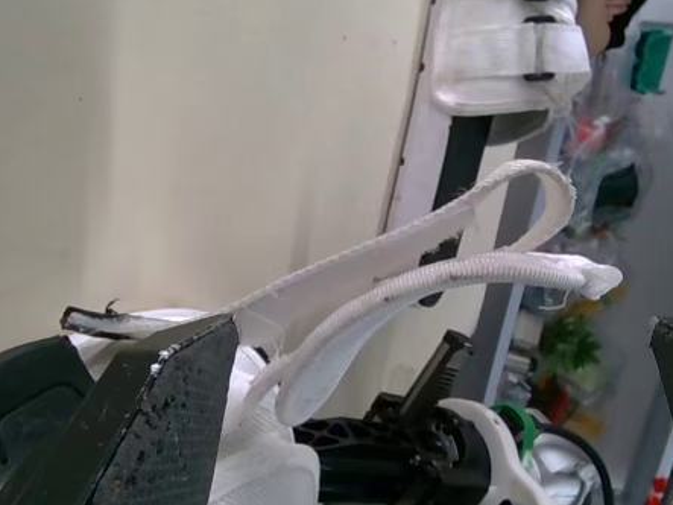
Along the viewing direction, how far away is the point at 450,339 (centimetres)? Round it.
~25 centimetres

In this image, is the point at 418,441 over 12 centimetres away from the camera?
yes

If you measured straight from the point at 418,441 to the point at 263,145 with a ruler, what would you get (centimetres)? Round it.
~13 centimetres

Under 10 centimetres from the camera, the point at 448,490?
no

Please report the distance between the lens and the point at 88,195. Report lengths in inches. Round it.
~6 inches

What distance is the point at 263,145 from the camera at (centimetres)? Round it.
~21 centimetres

